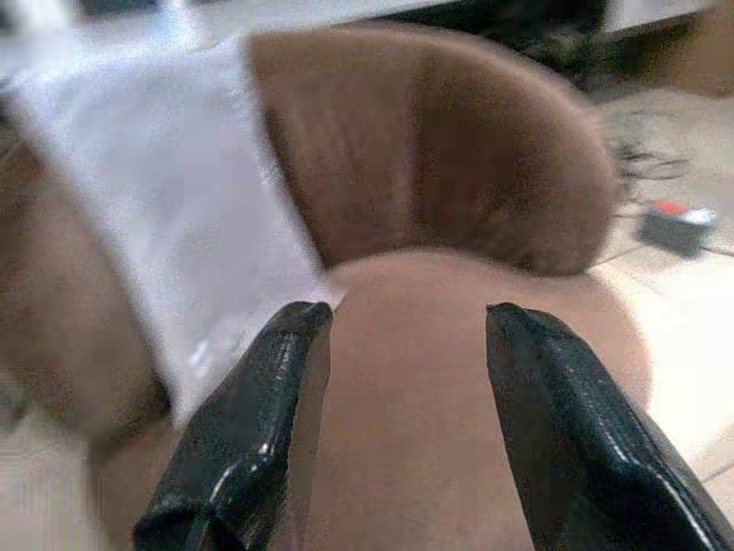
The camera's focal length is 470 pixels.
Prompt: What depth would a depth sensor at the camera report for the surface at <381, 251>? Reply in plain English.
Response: The estimated depth of the surface at <381, 251> from the camera is 82.4 cm.

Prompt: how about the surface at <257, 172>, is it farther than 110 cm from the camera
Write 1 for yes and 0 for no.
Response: 0

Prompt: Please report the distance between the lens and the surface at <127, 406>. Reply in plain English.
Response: Measured from the camera, the surface at <127, 406> is 54.3 cm away.

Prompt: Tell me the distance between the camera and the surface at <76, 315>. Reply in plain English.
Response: Along the camera's viewing axis, the surface at <76, 315> is 49.7 cm out.

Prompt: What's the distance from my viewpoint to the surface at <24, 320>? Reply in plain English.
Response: As far as I can tell, the surface at <24, 320> is 47.5 cm from the camera.

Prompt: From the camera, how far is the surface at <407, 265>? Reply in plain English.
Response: As far as I can tell, the surface at <407, 265> is 80.1 cm from the camera.

